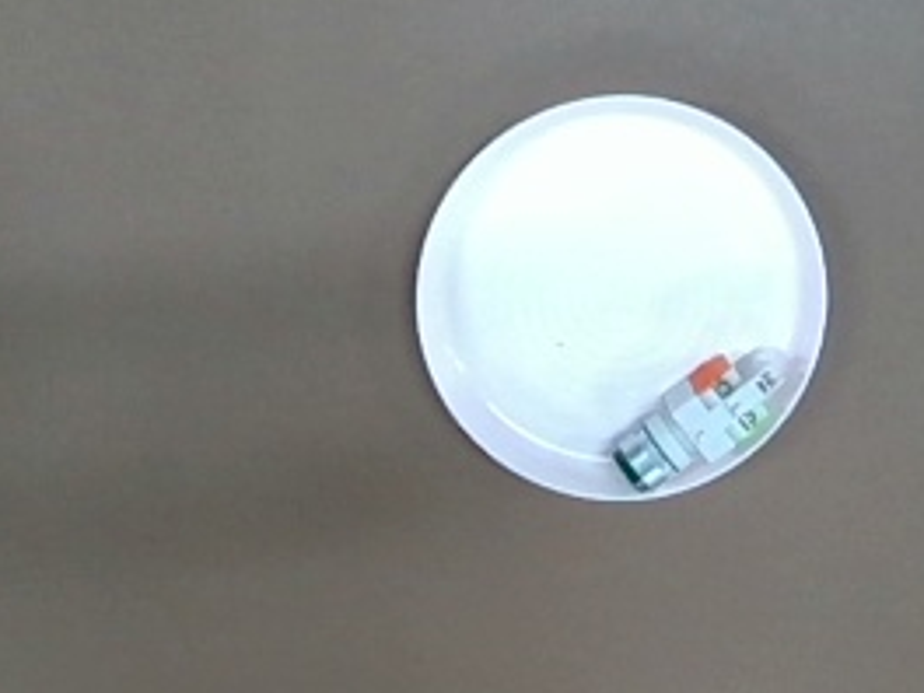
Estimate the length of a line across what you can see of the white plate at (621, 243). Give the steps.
True size ≈ 18.4 cm
Edge pixels: (418, 297), (824, 297)
Apparent size = 824 - 418 = 406 px
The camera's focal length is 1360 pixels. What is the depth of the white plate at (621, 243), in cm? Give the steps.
Depth = focal length * true size / apparent size = 1360 * 18.4 / 406 = 61.6 cm
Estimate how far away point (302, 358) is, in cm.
63.4
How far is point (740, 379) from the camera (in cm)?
61.0
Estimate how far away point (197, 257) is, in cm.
62.7
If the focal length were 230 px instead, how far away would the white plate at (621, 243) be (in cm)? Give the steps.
Depth = focal length * true size / apparent size = 230 * 18.4 / 406 = 10.4 cm
